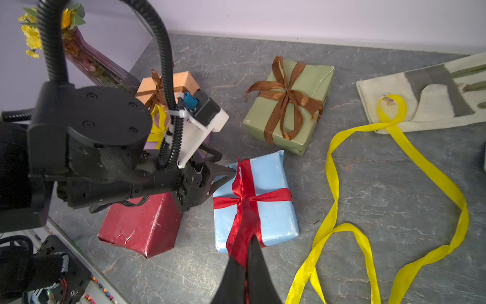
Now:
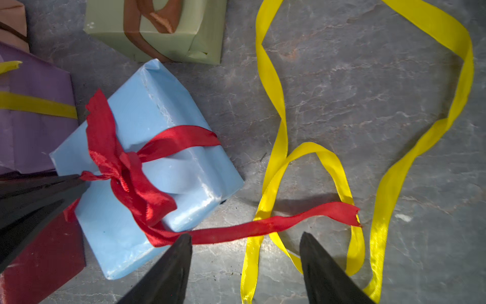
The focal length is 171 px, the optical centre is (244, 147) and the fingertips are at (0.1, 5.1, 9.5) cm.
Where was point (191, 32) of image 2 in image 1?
[300, 143]
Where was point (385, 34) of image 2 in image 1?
[410, 177]
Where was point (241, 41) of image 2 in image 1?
[318, 149]
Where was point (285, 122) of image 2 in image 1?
[336, 205]
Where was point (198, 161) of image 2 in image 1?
[291, 209]
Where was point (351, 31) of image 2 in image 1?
[388, 168]
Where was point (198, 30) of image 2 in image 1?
[304, 143]
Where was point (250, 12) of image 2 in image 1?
[327, 136]
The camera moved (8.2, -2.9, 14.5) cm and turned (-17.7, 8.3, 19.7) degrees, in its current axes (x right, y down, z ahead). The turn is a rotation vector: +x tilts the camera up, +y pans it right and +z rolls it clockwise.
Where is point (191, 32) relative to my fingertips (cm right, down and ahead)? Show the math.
Same point in image 1: (300, 143)
Lens distortion: small
Without the rotation = (300, 143) rotated by (17.7, -8.3, -19.7) degrees = (263, 74)
Disparity in x = 263 - 191 = 72 px
Pixels from centre = 263 - 244 = 19 px
Depth = (focal length * move right - pixels from centre * move ahead) / disparity = (171 * 8.2 - 19 * 14.5) / 72 = (1402.2 - 275.5) / 72 = 1126.7 / 72 = 15.6 cm
Right of the camera: about -4.8 cm
Down from the camera: about -9.8 cm
From the fingertips = (right, down, depth) - fingertips = (-4.8, -9.8, 15.6) - (0.1, 5.1, 9.5) = (-4.9, -14.9, 6.1) cm
Would the fingertips close on that exact spot? no
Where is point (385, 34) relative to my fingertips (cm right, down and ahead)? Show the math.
Same point in image 1: (410, 177)
Lens distortion: small, but non-square pixels can throw off triangulation
Estimated depth: about 18.6 cm
Right of the camera: about 15.5 cm
Down from the camera: about -11.5 cm
From the fingertips = (right, down, depth) - fingertips = (15.5, -11.5, 18.6) - (0.1, 5.1, 9.5) = (15.4, -16.6, 9.1) cm
Would the fingertips close on that exact spot? no
